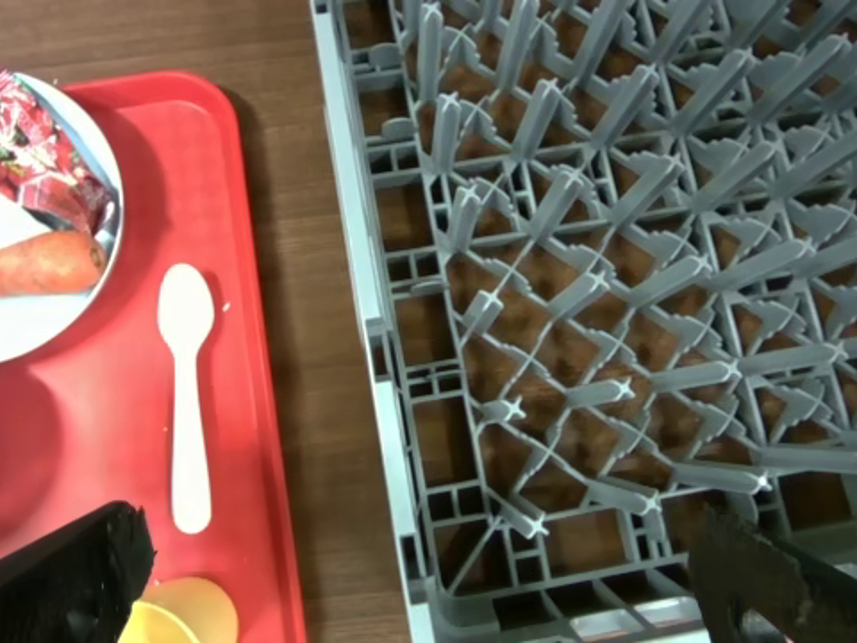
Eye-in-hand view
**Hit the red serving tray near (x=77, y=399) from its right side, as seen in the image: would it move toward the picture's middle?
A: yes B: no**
B: no

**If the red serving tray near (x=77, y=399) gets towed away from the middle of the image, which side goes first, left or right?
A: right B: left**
B: left

